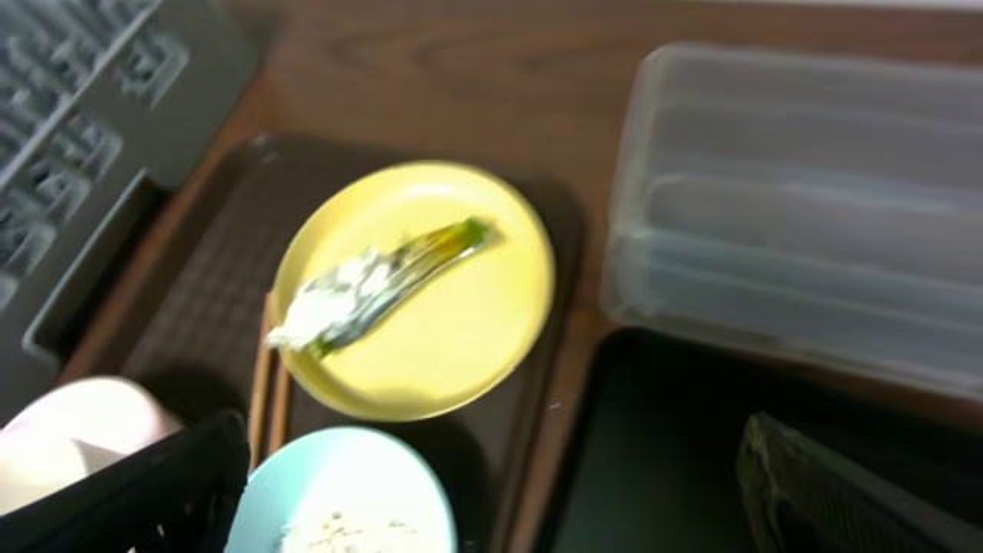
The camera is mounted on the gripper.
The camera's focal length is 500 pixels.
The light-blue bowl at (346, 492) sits 223 mm from the gripper's fingertips.
